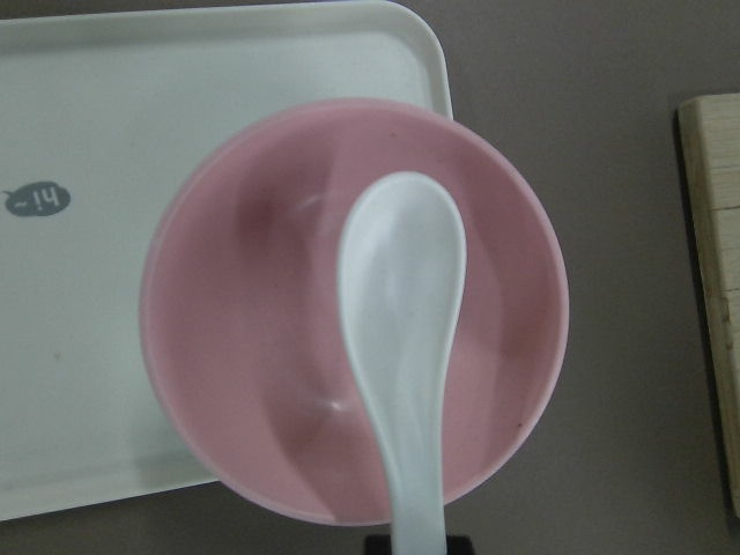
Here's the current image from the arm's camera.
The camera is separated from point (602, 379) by 29.3 centimetres.
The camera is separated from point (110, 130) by 25.0 centimetres.
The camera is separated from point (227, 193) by 17.3 centimetres.
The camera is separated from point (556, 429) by 28.6 centimetres.
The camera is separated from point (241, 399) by 19.2 centimetres.
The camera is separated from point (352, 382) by 22.7 centimetres.
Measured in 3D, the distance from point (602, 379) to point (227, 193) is 22.6 centimetres.
